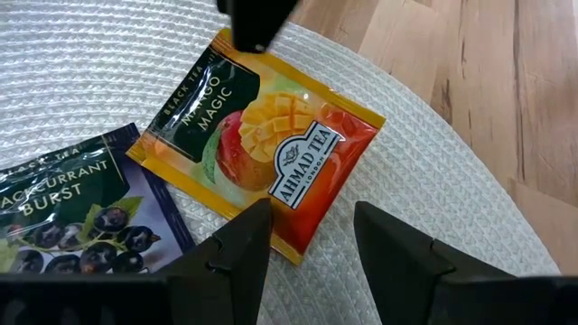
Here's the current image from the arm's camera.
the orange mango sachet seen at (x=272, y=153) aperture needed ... 72 mm
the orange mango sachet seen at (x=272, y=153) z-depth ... 104 mm
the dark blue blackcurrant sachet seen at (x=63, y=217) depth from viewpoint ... 88 mm
